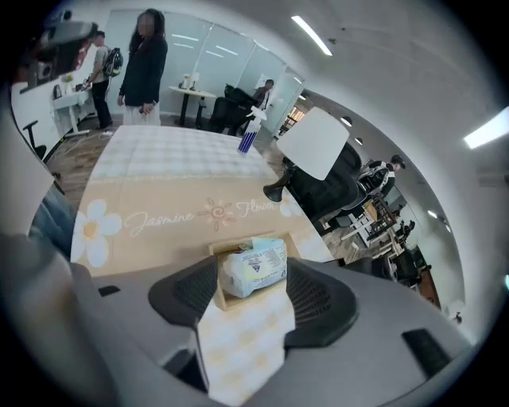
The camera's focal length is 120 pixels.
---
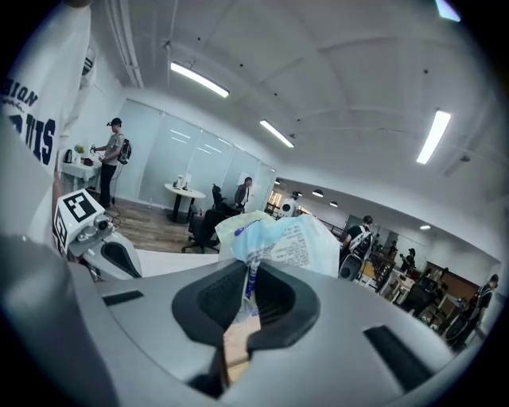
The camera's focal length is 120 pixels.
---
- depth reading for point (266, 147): 163.2 inches
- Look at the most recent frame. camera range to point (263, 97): 100.6 inches
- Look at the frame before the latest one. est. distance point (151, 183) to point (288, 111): 189.2 inches
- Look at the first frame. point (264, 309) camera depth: 8.9 inches
